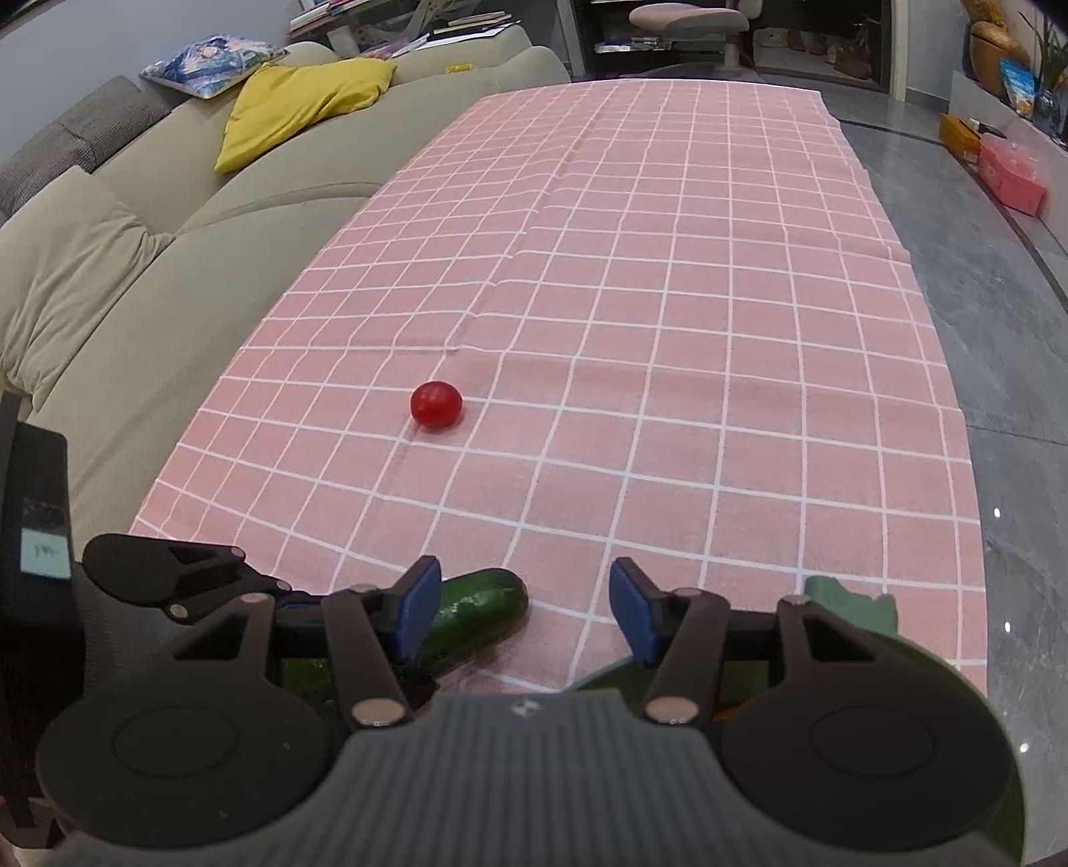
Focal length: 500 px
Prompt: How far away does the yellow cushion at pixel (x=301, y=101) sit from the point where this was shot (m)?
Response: Around 0.903 metres.

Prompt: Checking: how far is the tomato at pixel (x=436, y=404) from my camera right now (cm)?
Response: It's roughly 29.1 centimetres from the lens.

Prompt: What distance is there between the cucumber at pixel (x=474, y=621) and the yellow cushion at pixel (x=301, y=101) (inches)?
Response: They're about 50.0 inches apart.

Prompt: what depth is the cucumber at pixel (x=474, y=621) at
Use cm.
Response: About 20.1 centimetres.

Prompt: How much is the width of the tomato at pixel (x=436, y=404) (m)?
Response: 0.033 metres or so.

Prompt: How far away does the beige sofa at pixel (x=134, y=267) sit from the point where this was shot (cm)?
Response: It's 66.6 centimetres away.

